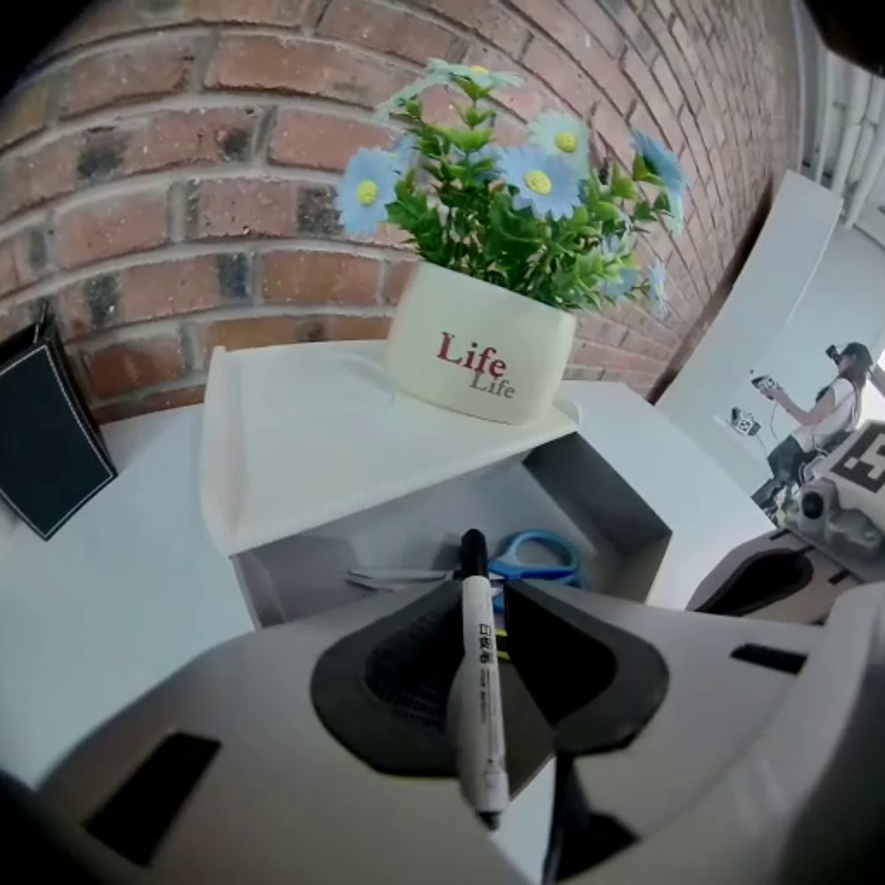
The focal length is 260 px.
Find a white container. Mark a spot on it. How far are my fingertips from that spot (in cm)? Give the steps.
Where the fingertips would meet: pixel (495, 567), depth: about 11.0 cm
White container: pixel (477, 348), depth: about 13.5 cm
Forward = object depth - fingertip depth = 13.5 - 11.0 = 2.5 cm
Right of the fingertips: about -0.8 cm
Down from the fingertips: about -10.7 cm
Distance = sqrt(forward^2 + right^2 + down^2) = sqrt(2.5^2 + (-0.8)^2 + (-10.7)^2) = 11.0 cm
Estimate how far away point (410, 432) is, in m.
0.136
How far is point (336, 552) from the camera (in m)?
0.130
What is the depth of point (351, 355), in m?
0.171
